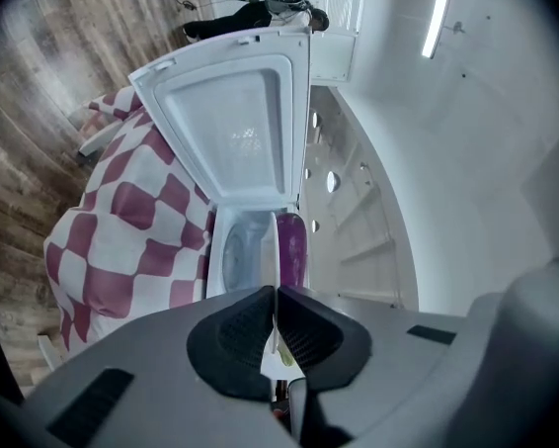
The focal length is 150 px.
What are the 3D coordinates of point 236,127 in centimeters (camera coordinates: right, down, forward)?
(-6.3, -14.2, 18.8)

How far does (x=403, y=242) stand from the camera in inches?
50.27

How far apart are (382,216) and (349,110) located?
236.8cm

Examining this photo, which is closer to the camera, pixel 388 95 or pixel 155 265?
pixel 155 265

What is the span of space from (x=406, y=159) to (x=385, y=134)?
21.19 inches

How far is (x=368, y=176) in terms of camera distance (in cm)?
334.9

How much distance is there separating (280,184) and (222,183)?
13.3cm

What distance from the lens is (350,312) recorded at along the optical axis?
0.065m

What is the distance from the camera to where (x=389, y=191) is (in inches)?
57.44

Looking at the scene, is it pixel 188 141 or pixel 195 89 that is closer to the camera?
pixel 195 89

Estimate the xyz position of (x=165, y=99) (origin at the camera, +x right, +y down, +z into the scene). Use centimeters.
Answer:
(-14.9, -16.1, 12.6)

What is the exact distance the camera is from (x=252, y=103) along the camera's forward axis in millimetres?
156

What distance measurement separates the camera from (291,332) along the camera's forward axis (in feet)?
0.280

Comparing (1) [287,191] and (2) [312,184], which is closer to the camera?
(1) [287,191]

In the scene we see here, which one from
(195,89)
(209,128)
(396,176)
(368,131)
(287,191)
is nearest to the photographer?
(195,89)

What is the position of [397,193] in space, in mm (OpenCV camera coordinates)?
(1297, -313, 1380)

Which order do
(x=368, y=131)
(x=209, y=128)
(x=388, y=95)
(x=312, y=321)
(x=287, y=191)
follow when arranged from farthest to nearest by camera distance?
1. (x=388, y=95)
2. (x=368, y=131)
3. (x=287, y=191)
4. (x=209, y=128)
5. (x=312, y=321)

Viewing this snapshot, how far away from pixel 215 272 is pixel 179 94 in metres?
0.355

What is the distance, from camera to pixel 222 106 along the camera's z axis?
15.4 centimetres

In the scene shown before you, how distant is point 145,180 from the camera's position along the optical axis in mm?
168

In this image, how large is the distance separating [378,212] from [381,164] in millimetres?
2073

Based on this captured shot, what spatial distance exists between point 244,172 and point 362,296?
471.2 centimetres

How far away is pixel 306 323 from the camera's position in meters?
0.074
